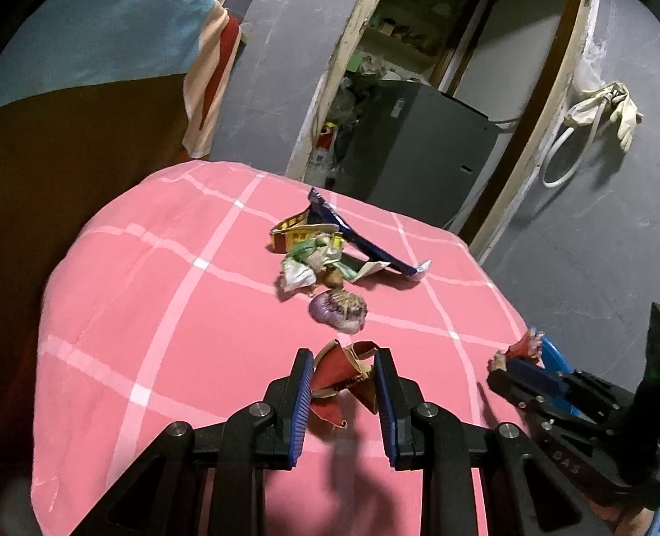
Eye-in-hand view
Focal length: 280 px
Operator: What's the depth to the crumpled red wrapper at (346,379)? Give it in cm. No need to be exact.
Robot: It's roughly 12 cm from the lens.
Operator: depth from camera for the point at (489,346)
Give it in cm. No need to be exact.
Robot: Its depth is about 23 cm.
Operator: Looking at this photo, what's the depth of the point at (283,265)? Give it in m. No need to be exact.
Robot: Depth: 0.18 m.
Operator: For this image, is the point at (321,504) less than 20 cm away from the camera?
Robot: yes
